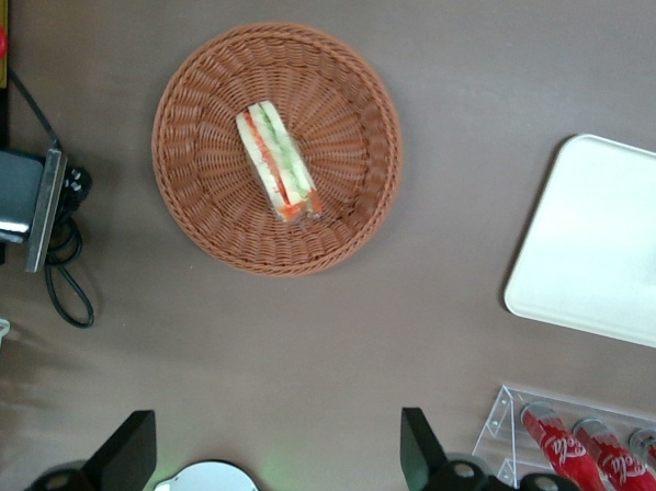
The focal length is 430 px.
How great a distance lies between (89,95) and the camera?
53.2 centimetres

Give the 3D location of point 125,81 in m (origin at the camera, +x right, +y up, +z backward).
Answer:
(-0.249, 0.202, -0.527)

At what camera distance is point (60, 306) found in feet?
1.996

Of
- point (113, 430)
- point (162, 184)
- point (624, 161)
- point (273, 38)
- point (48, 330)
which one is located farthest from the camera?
point (113, 430)

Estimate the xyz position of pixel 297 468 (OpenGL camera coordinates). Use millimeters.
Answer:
(-49, -366, -697)

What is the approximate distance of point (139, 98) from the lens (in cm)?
53.3

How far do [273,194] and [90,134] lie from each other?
27.7cm

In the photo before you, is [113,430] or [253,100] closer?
[253,100]

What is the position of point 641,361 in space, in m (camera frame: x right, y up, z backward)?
(0.486, -0.180, -0.644)

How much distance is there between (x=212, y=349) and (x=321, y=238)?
0.796 feet

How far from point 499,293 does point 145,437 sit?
0.567 metres

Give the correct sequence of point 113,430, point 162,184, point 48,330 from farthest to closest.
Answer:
point 113,430, point 48,330, point 162,184

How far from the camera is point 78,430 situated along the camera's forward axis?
673 millimetres

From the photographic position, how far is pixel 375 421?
2.206ft

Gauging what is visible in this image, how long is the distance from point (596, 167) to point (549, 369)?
0.312 m

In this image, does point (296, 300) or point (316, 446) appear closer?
point (296, 300)

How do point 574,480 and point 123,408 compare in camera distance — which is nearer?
point 574,480

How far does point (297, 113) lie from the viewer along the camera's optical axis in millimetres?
523

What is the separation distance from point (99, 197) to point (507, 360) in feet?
2.064

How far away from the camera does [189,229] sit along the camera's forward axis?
527 millimetres

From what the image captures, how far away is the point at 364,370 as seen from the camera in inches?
25.43

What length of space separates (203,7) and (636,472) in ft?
2.720

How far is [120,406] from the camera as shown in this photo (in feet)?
2.170
